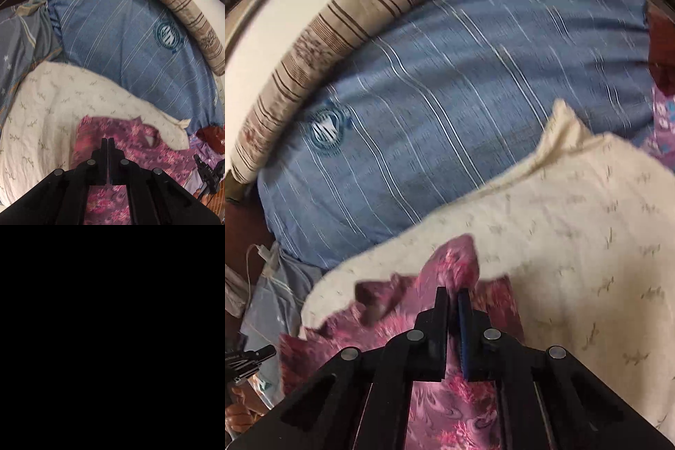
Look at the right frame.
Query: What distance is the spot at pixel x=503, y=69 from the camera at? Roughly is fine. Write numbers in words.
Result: twenty-seven centimetres
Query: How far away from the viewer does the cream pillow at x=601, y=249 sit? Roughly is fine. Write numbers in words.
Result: eighteen centimetres
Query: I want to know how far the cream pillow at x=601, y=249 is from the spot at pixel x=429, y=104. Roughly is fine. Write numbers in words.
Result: thirty-five centimetres
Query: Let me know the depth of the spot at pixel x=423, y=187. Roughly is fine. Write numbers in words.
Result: forty-one centimetres
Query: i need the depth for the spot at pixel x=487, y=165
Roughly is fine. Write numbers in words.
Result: thirty-six centimetres
